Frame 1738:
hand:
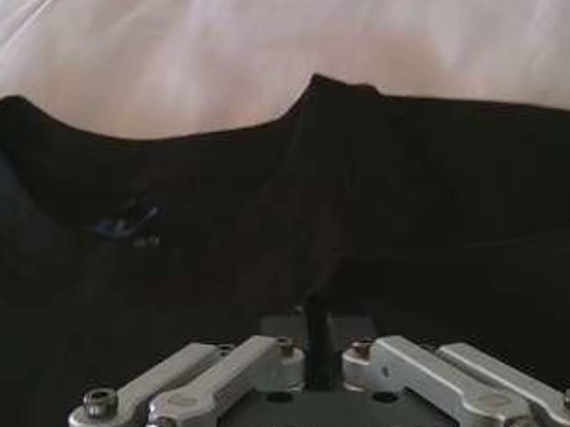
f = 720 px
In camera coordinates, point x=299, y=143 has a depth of 29.4 centimeters.
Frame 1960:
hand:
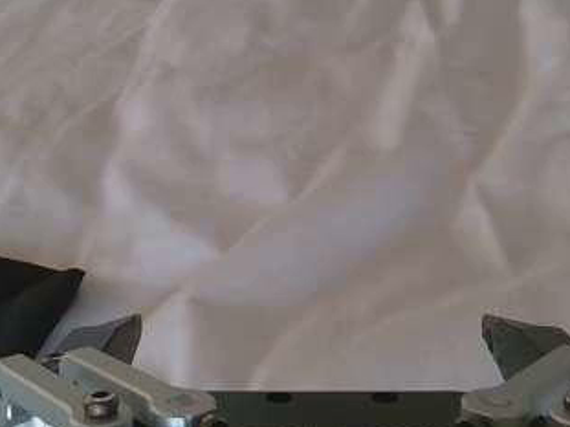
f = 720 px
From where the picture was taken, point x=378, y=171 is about 40.5 centimeters away.
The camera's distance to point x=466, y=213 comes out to 35.7 centimeters.
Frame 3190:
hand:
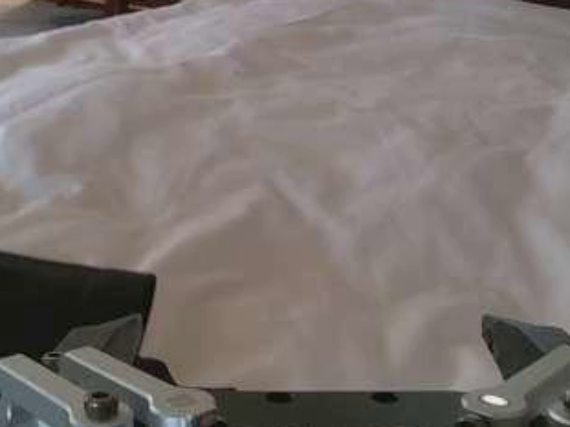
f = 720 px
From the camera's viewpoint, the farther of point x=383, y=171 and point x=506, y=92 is point x=506, y=92.
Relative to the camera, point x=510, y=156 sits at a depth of 59.0 centimeters.
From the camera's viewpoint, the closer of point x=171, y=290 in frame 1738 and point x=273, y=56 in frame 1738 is point x=171, y=290 in frame 1738.
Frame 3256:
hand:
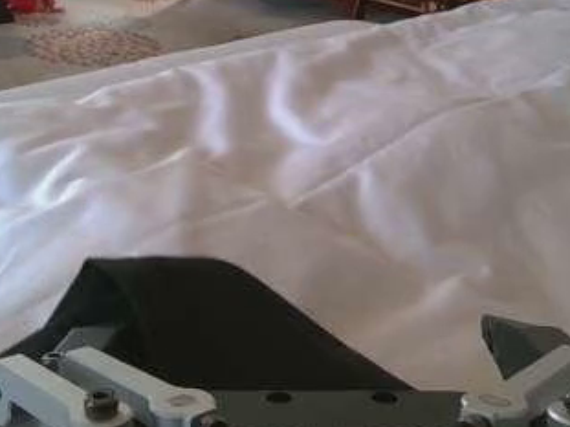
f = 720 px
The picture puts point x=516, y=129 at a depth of 57.4 centimeters.
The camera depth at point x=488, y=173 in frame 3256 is 49.9 centimeters.
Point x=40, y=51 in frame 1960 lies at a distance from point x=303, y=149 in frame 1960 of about 40.3 centimeters.
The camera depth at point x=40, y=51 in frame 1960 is 72.7 centimeters.
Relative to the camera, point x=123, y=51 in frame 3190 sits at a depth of 84.9 centimeters.
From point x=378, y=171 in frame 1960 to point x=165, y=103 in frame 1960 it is 21.5 centimeters.
